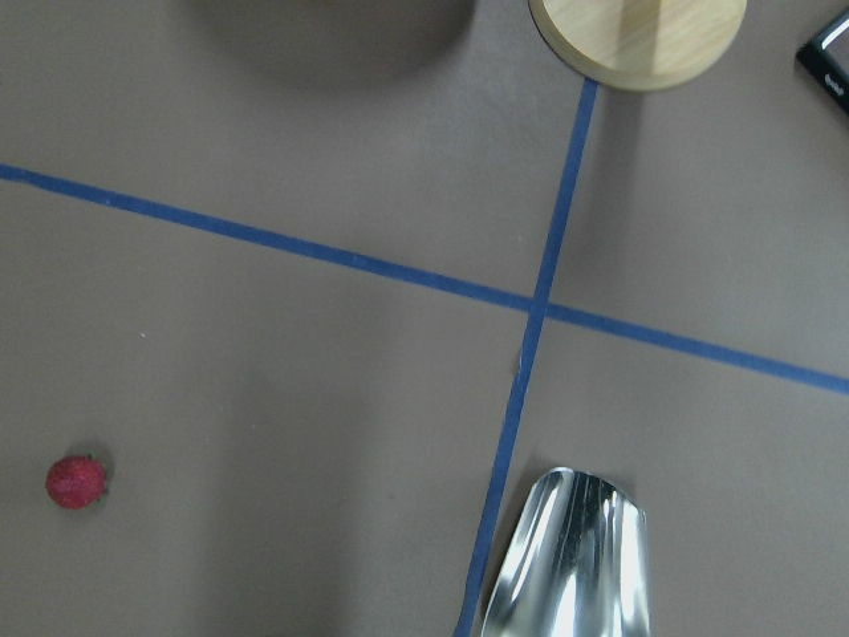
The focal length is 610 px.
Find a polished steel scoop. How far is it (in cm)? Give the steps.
Location: (573, 577)
Edge pixels: (507, 552), (645, 552)
Span in the image = 645 − 507 = 138 px
Actual span ≈ 8.4 cm
Distance = focal length × actual span / span in the image = 610 × 8.4 / 138 = 37.1 cm
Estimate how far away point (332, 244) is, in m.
0.398
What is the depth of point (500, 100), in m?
0.410
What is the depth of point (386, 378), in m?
0.390
